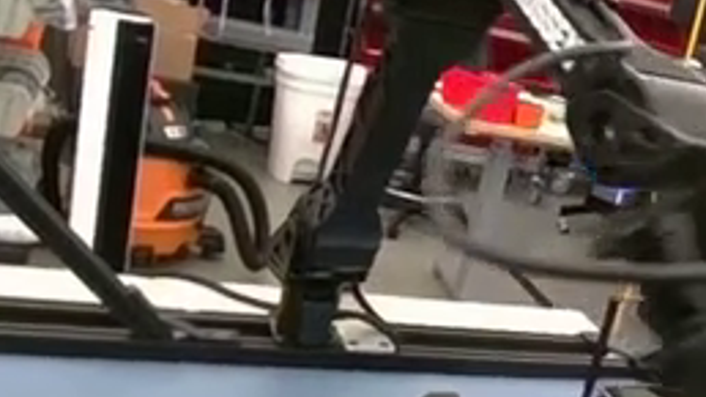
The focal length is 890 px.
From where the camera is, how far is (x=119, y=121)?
2488 mm

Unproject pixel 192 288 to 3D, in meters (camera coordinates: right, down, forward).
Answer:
(-0.159, 0.093, 0.915)

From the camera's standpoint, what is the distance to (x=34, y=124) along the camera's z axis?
2982 mm

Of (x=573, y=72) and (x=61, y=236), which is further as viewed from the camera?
(x=61, y=236)

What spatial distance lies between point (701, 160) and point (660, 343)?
0.09m

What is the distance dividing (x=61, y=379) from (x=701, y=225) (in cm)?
53.3

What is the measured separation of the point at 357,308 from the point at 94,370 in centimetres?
27.3

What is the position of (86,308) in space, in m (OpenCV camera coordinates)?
(-0.238, 0.100, 0.822)

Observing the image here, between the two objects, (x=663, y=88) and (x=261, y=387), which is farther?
(x=261, y=387)

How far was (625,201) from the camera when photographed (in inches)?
17.93

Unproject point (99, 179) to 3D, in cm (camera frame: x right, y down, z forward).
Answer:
(-67.8, -4.6, 250.4)

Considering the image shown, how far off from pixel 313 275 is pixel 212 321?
0.11m

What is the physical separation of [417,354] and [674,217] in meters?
0.47

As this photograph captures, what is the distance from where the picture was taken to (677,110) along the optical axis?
0.42 meters

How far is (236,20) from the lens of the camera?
439.1cm

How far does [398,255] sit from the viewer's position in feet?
12.03

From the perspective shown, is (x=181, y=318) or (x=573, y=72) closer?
(x=573, y=72)

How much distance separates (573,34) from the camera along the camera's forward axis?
19.04 inches

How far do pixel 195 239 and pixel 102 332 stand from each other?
2.40m

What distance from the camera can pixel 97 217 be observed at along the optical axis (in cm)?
253.3

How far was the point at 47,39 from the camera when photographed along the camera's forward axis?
306.6 cm
